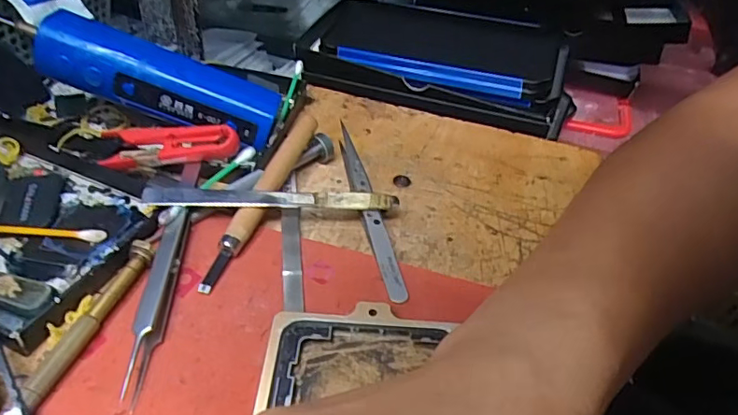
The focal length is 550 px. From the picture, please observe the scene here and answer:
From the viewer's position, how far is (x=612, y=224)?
22.0cm

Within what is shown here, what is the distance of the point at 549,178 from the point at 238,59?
373 mm

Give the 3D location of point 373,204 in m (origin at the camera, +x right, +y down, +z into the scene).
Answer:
(0.002, -0.002, 0.289)

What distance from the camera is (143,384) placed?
21.5cm

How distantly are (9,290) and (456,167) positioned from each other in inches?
9.53

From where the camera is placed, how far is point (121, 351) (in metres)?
0.226

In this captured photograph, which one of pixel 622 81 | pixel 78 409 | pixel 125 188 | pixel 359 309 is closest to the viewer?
pixel 78 409

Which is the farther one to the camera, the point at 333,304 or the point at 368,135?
the point at 368,135

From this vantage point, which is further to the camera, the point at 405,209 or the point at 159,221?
the point at 405,209

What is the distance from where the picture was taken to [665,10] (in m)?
0.496

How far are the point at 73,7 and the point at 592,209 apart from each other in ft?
1.068

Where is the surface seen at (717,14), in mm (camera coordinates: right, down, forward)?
(316, -175, 497)

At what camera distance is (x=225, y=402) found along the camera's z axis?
21.3 cm

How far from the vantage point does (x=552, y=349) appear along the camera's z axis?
0.558 ft

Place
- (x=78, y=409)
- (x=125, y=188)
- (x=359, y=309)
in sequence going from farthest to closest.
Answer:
(x=125, y=188), (x=359, y=309), (x=78, y=409)

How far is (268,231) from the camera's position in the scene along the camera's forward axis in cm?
28.5

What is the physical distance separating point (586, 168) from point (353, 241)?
0.165 metres

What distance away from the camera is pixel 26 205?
27.5cm

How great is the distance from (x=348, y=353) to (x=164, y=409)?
0.074 metres

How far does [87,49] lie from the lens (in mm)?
290

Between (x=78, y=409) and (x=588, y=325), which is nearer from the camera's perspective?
(x=588, y=325)

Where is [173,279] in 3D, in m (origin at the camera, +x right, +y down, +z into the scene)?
(-0.090, 0.033, 0.252)

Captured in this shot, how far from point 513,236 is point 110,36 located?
0.245 m
